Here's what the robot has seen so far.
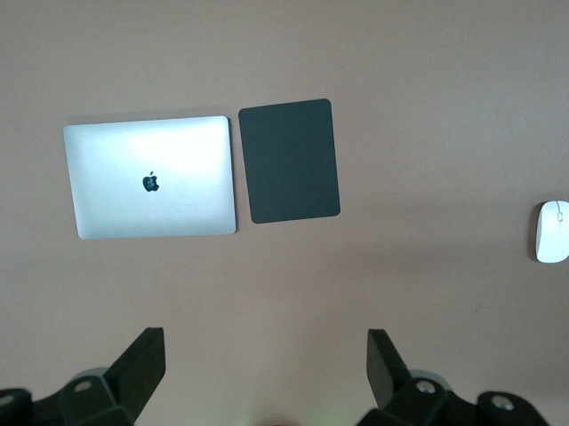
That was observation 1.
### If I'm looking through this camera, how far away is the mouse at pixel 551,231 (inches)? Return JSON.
{"answer_in": 23.6}

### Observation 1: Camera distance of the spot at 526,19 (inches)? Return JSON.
{"answer_in": 22.4}

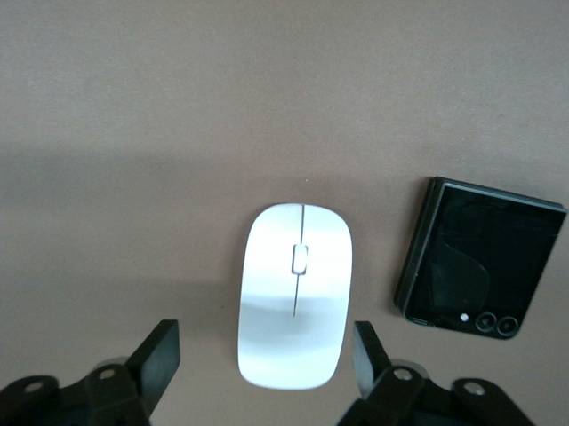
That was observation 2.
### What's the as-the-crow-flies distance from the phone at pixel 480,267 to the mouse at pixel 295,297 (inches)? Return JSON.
{"answer_in": 4.0}

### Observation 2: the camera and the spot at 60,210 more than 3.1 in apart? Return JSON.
{"answer": true}

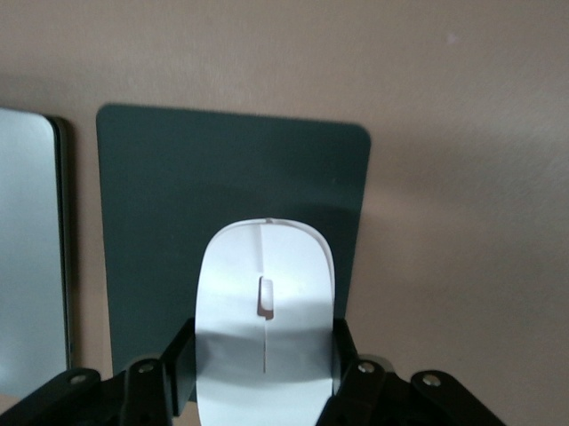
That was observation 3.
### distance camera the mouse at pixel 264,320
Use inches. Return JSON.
{"answer_in": 5.3}

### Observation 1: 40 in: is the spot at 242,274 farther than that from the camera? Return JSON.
{"answer": false}

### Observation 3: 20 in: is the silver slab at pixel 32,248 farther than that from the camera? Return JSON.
{"answer": false}

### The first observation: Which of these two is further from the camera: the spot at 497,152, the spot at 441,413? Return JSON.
{"answer": "spot at 497,152"}

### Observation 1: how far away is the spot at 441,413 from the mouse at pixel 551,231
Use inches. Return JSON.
{"answer_in": 25.9}

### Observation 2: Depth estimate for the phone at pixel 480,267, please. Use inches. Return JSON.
{"answer_in": 7.3}

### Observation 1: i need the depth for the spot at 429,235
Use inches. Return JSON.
{"answer_in": 24.9}

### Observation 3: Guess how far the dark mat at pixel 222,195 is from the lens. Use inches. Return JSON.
{"answer_in": 8.2}

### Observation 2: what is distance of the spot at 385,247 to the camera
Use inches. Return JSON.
{"answer_in": 7.7}

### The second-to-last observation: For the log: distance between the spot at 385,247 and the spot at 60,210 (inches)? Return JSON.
{"answer_in": 7.1}

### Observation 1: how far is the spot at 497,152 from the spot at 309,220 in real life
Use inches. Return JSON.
{"answer_in": 13.9}

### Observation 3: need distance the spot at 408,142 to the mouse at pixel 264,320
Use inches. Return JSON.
{"answer_in": 4.9}

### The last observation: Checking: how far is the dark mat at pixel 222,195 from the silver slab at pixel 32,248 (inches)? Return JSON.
{"answer_in": 5.1}

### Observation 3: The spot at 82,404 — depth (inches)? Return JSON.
{"answer_in": 3.9}

